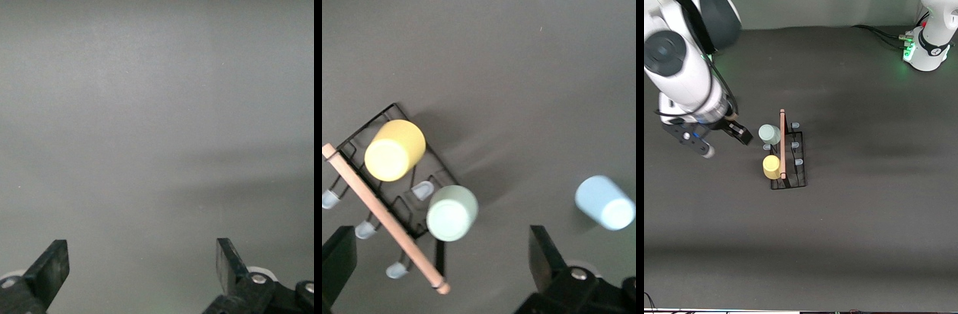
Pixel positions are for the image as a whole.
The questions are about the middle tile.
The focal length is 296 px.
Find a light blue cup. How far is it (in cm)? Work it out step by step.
Position in the image: (605, 203)
Edges: (583, 181), (627, 226)
Span in the image = √((627 - 583)² + (226 - 181)²) = 63 px
Real span ≈ 10.5 cm
Depth = focal length · real span / span in the image = 296 · 10.5 / 63 = 49.3 cm
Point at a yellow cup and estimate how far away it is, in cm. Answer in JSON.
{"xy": [394, 149], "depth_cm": 36.8}
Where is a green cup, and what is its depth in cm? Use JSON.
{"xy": [451, 212], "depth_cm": 38.8}
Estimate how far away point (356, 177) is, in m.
0.35
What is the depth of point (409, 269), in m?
0.40
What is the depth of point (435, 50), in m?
0.49
